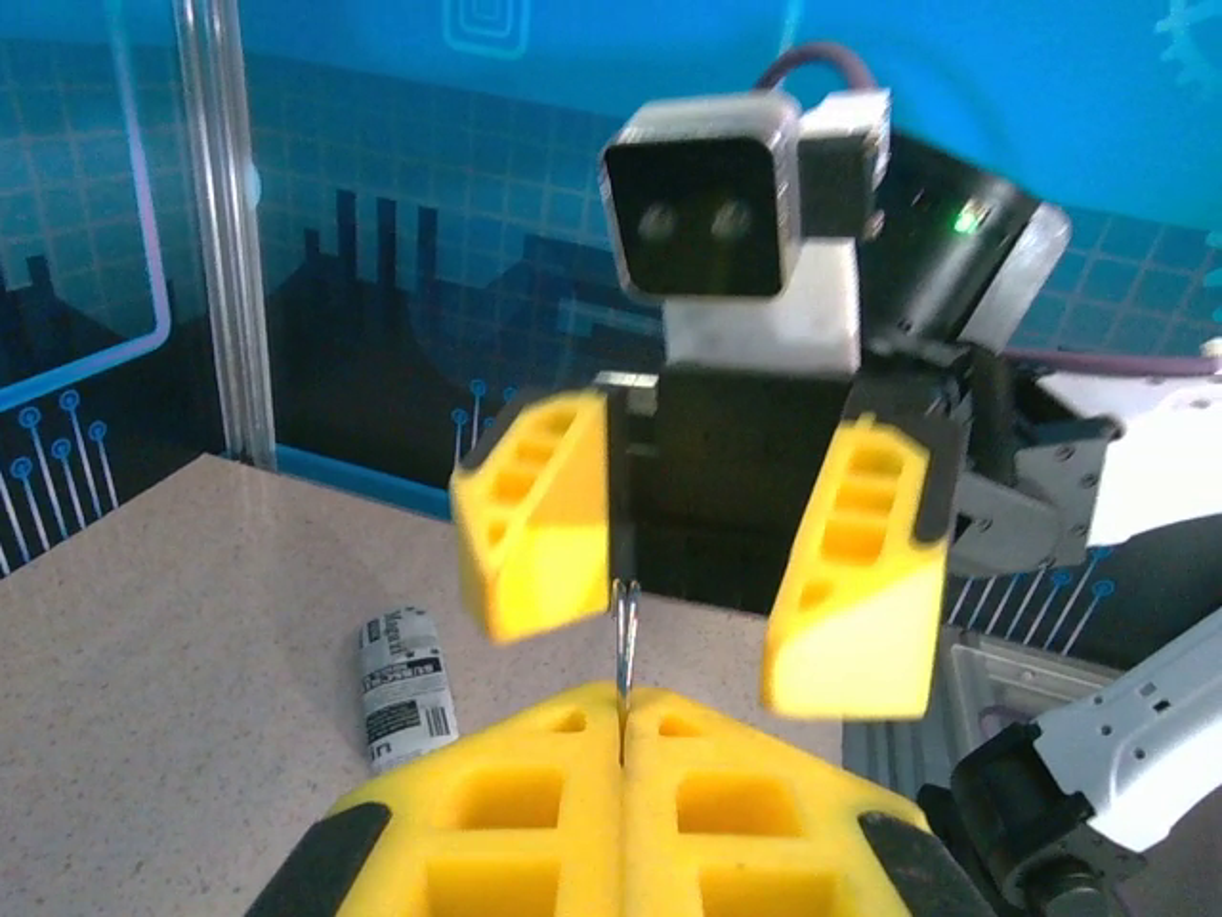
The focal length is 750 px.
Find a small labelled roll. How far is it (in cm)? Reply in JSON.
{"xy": [405, 684], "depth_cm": 53.4}
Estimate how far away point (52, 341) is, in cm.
61.0
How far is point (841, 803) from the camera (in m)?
0.06
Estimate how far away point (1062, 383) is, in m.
0.29
